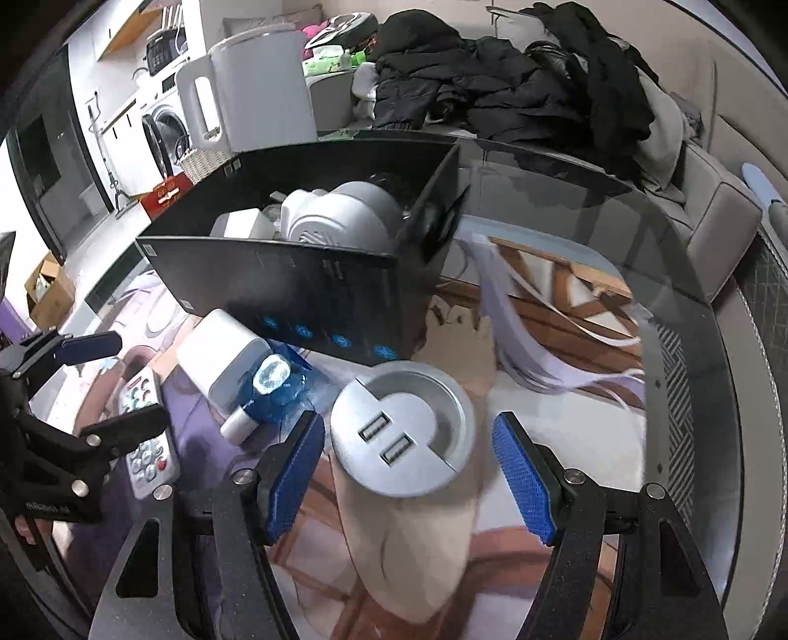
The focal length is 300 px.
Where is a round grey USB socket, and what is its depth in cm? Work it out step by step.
Pixel: (402, 426)
Opposite edges: (330, 438), (475, 420)
Span in pixels = sqrt((475 - 330)^2 + (438 - 420)^2) = 146 px
Physical span: about 5.3 cm
Distance from the camera = focal length * physical span / span in pixels = 300 * 5.3 / 146 = 10.9 cm
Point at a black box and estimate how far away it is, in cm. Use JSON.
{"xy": [306, 291], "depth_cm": 11.4}
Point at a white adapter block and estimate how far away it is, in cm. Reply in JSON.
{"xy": [222, 357], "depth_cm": 12.5}
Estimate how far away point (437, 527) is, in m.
0.106
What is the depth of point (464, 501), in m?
0.112
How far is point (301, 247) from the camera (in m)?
0.095
